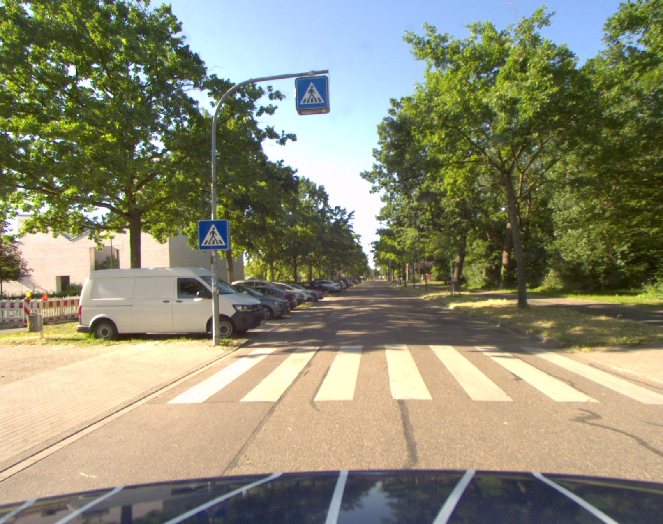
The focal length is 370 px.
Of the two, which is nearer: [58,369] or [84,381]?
[84,381]

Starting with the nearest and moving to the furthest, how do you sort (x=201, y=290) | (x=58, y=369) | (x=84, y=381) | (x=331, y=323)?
(x=84, y=381), (x=58, y=369), (x=201, y=290), (x=331, y=323)

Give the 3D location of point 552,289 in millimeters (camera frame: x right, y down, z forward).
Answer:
(16187, 2014, 26696)

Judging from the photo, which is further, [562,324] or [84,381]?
[562,324]

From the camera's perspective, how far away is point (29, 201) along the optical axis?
622 inches

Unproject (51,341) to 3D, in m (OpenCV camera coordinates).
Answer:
(-8.31, 2.39, 11.31)

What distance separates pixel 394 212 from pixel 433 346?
23.2 m

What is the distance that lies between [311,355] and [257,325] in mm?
2848

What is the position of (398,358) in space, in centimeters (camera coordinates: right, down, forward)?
(138, 200, 754)

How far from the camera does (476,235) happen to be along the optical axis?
37.0 m

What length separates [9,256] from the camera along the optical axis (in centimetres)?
2957

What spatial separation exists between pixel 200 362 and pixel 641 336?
10.2 meters

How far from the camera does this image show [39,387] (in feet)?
21.8

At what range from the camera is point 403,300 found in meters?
26.9

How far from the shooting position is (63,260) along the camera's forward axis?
4599 cm

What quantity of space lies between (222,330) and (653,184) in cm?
1806

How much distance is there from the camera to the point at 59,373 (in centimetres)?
754

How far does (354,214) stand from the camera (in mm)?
60018

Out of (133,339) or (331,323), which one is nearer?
(133,339)

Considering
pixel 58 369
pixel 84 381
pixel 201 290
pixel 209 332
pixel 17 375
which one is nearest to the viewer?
pixel 84 381

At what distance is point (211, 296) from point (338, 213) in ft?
176

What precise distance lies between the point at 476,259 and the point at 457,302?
59.1 feet

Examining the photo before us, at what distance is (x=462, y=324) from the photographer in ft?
43.7
